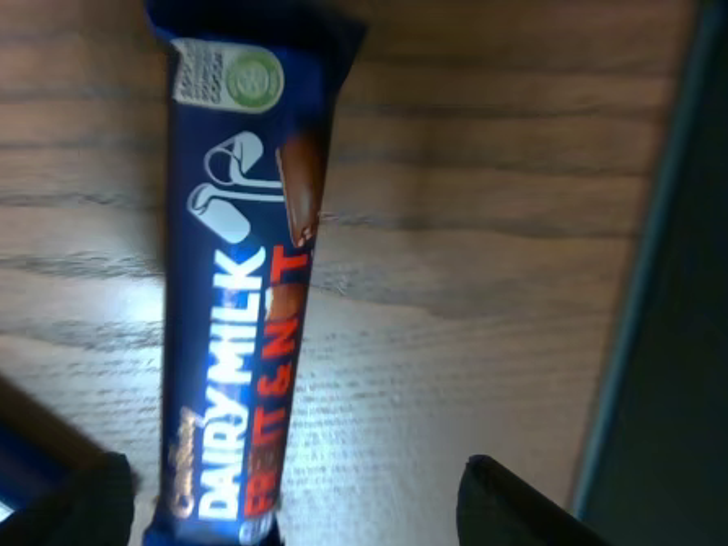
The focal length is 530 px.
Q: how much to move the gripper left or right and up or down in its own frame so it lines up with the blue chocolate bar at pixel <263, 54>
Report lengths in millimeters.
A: left: 4 and up: 69
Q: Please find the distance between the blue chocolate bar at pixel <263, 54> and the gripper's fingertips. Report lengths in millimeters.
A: 75
